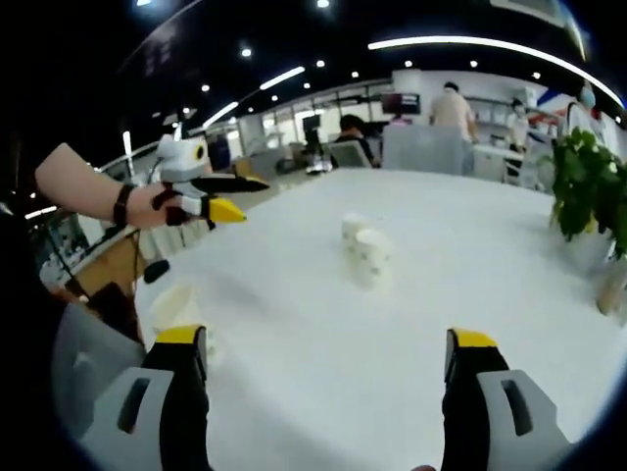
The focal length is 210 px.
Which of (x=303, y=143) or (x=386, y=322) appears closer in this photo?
(x=386, y=322)

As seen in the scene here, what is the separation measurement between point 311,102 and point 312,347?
6.020 metres

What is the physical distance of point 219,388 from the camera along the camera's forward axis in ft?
0.613

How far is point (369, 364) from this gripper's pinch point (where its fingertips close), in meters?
0.124

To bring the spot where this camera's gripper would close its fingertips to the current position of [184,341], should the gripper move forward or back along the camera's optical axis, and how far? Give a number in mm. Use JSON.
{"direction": "back", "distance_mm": 55}

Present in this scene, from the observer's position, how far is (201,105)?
12.428 ft

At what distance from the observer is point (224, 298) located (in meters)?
0.342

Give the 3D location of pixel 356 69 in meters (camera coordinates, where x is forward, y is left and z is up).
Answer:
(3.700, -0.763, 4.050)

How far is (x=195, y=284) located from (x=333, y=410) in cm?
38.6

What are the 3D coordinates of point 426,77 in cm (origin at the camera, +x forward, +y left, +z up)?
(316.3, -229.0, 362.0)

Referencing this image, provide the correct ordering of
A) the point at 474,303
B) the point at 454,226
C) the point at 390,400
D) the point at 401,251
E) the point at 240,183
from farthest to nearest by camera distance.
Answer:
1. the point at 454,226
2. the point at 401,251
3. the point at 240,183
4. the point at 474,303
5. the point at 390,400

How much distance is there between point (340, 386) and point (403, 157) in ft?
3.539

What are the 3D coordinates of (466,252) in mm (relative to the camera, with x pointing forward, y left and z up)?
(342, -282, -27)

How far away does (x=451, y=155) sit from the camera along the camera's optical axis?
2.716 feet

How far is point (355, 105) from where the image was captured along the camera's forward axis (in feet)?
15.342

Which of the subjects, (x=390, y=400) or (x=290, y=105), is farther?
(x=290, y=105)

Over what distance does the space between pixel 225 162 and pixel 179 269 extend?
17.990ft

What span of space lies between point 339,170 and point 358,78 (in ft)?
16.185

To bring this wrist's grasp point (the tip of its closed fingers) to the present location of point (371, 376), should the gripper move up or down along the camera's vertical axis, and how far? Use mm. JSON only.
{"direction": "down", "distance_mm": 96}

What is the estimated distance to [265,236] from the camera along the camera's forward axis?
54.3 cm

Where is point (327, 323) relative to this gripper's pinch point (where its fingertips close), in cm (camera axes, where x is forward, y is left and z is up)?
(14.3, 0.6, -6.0)

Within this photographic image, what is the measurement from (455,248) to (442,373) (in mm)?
268

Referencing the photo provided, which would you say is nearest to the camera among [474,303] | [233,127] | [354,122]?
[474,303]

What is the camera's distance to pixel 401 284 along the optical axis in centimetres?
31.3

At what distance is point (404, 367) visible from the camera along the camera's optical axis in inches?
7.50

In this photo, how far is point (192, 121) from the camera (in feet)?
14.496

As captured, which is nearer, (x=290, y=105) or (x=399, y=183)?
(x=399, y=183)
